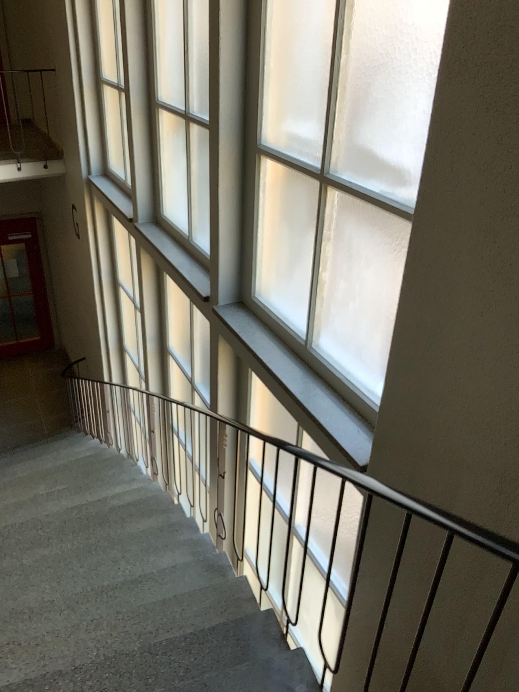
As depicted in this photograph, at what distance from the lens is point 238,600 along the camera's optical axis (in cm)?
264

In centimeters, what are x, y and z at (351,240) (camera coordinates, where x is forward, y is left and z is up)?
(240, -39, 41)

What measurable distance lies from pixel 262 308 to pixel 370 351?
99 centimetres

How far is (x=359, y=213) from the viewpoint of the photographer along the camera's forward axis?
2.33 m

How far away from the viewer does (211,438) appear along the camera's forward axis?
3.90m

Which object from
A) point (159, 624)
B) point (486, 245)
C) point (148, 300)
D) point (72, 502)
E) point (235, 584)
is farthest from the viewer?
point (148, 300)

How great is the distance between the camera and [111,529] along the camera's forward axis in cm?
381

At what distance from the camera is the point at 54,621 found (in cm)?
264

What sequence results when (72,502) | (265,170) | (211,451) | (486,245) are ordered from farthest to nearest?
(72,502) → (211,451) → (265,170) → (486,245)

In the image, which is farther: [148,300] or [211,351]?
[148,300]

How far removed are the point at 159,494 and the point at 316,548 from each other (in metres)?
2.54

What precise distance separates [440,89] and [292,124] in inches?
53.8

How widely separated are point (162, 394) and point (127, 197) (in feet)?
5.62

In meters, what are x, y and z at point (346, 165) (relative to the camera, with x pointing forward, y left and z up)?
(2.33, -0.35, 0.70)

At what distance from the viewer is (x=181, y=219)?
161 inches

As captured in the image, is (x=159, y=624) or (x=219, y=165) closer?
(x=159, y=624)

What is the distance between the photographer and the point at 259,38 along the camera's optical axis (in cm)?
272

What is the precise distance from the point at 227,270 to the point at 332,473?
155 cm

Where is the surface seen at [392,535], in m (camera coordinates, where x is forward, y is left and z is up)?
(2.09, -0.48, -0.71)

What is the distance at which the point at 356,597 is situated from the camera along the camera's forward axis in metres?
2.38

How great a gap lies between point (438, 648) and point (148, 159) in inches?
147

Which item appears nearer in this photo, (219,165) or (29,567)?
(219,165)

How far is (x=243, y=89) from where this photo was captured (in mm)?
2854
